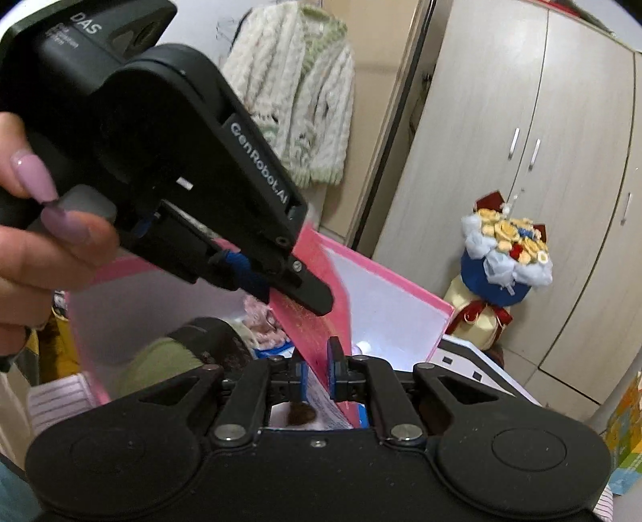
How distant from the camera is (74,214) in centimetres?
7.3

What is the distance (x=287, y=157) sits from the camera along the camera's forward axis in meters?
0.95

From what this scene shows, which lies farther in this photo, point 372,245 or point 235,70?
point 372,245

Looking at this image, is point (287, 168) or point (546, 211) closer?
point (546, 211)

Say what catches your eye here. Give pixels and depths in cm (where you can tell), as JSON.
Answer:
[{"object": "wardrobe", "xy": [561, 141]}, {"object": "flower bouquet", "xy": [506, 256], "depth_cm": 56.0}]

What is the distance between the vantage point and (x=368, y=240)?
113.8 cm

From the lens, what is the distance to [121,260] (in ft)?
0.63

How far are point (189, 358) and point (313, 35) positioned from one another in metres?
1.08

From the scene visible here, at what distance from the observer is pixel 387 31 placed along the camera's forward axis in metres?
0.90

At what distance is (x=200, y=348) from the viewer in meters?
0.19

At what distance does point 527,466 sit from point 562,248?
95.5 centimetres

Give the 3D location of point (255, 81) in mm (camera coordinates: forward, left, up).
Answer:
(752, 187, 598)

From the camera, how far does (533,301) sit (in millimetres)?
756

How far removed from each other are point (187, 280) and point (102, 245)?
0.08 metres

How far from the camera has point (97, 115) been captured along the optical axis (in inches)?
2.50

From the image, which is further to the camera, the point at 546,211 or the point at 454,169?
the point at 454,169

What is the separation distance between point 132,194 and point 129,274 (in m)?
0.14

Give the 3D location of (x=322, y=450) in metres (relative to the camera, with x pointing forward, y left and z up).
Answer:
(0.053, -0.001, -0.035)
